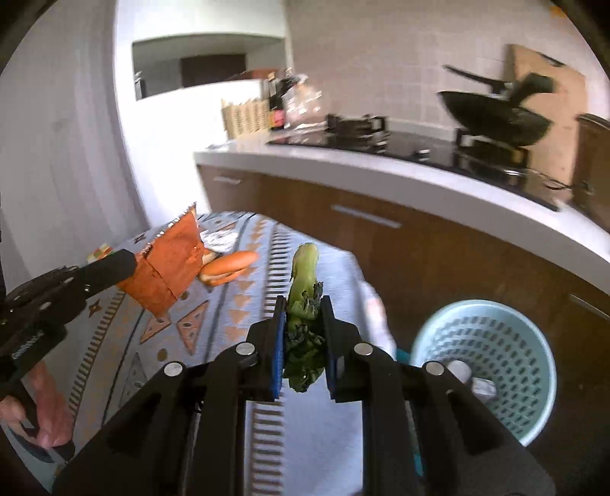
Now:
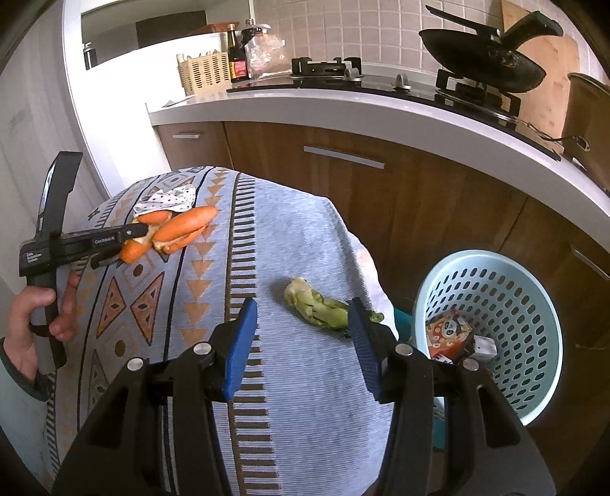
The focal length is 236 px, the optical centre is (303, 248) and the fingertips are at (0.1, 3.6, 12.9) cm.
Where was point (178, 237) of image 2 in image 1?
[222, 273]
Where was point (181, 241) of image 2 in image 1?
[225, 277]
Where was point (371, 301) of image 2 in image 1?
[374, 339]
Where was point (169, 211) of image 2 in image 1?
[215, 251]
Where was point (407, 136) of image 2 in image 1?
[420, 201]
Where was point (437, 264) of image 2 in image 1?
[439, 312]
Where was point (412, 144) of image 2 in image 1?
[425, 208]
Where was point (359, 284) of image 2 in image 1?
[365, 324]
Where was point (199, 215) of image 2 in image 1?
[242, 258]
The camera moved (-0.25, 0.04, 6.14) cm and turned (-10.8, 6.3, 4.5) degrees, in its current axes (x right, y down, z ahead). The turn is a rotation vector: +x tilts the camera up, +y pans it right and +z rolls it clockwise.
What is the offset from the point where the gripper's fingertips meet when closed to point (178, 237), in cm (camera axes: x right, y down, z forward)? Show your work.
Match in image 1: (222, 273)
Lens distortion: too large to triangulate
Estimated depth ≈ 23.9 cm
Right of the camera ≈ -14.2 cm
Down from the camera ≈ -1.2 cm
From the fingertips = (right, down, depth) - fingertips = (-14.2, -1.2, 23.9) - (0.1, 3.6, 12.9) = (-14.3, -4.8, 11.0) cm
Is that point where the fingertips would close? no
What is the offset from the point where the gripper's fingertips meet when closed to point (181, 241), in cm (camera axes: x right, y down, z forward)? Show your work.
Match in image 1: (225, 277)
Lens distortion: too large to triangulate
Estimated depth ≈ 24.1 cm
Right of the camera ≈ -13.8 cm
Down from the camera ≈ -0.7 cm
From the fingertips = (right, down, depth) - fingertips = (-13.8, -0.7, 24.1) - (0.1, 3.6, 12.9) = (-13.9, -4.3, 11.2) cm
Is that point where the fingertips would close? no
